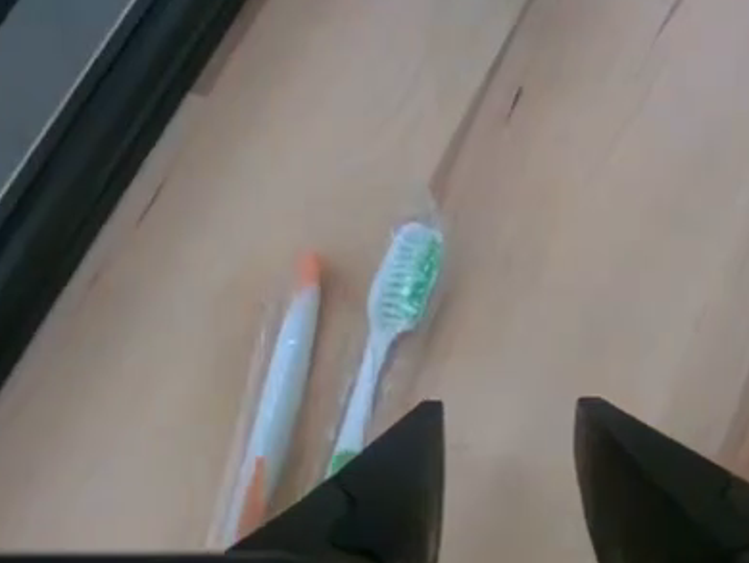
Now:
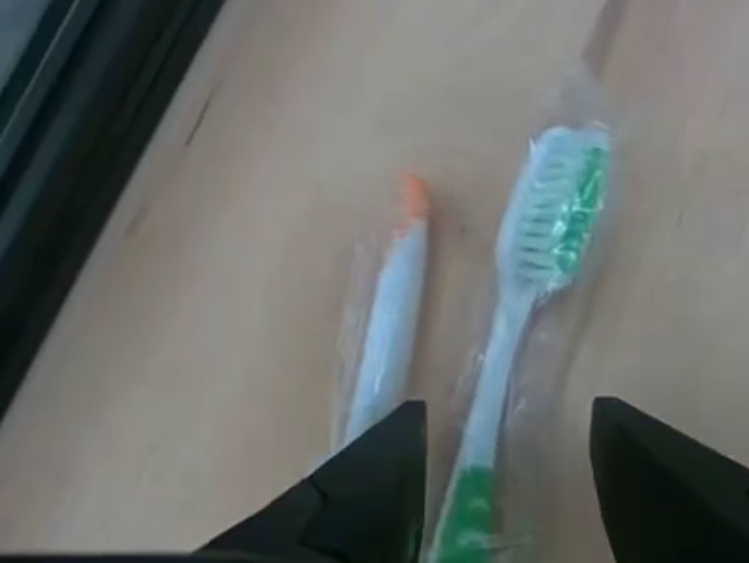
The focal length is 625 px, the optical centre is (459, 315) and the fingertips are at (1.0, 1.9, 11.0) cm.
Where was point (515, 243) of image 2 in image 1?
[379, 299]
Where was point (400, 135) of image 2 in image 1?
[300, 223]
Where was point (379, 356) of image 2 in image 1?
[280, 378]
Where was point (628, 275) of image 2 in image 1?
[454, 322]
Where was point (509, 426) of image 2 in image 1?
[373, 422]
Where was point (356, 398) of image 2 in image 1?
[263, 406]
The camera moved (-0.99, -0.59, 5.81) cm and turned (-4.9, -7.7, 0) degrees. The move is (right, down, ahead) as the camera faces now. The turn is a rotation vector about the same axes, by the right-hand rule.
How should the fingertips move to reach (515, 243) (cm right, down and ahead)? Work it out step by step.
In image 1: (379, 299)
Lens distortion: small
With the camera's turn undone = (379, 299) rotated by (4.9, 7.7, 0) degrees = (463, 246)
Shift in x = 463 - 515 = -52 px
Pixels from centre = 463 - 459 = 4 px
Depth = (focal length * move right - pixels from centre * move ahead) / shift = (625 * (-0.99) - 4 * 5.81) / (-52) = (-618.75 - 23.24) / (-52) = -641.99 / (-52) = 12.3 cm
Right of the camera = (x - centre x) * depth / focal length = (515 - 459) * 12.3 / 625 = 1.1 cm
Down from the camera = (y - centre y) * depth / focal length = (243 - 315) * 12.3 / 625 = -1.4 cm
From the fingertips = (right, down, depth) - fingertips = (1.1, -1.4, 12.3) - (1.0, 1.9, 11.0) = (0.1, -3.3, 1.3) cm
Between the fingers? no
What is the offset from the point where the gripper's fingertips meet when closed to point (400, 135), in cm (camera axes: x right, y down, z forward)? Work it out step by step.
In image 1: (300, 223)
Lens distortion: small
With the camera's turn undone = (300, 223) rotated by (4.9, 7.7, 0) degrees = (385, 170)
Shift in y = 170 - 135 = 35 px
Pixels from centre = 170 - 315 = -145 px
Depth = (focal length * move down - pixels from centre * move ahead) / shift = (625 * (-0.59) - (-145) * 5.81) / 35 = (-368.75 - (-842.45)) / 35 = 473.7 / 35 = 13.5 cm
Right of the camera = (x - centre x) * depth / focal length = (400 - 459) * 13.5 / 625 = -1.3 cm
Down from the camera = (y - centre y) * depth / focal length = (135 - 315) * 13.5 / 625 = -3.9 cm
From the fingertips = (right, down, depth) - fingertips = (-1.3, -3.9, 13.5) - (1.0, 1.9, 11.0) = (-2.3, -5.8, 2.5) cm
Between the fingers? no
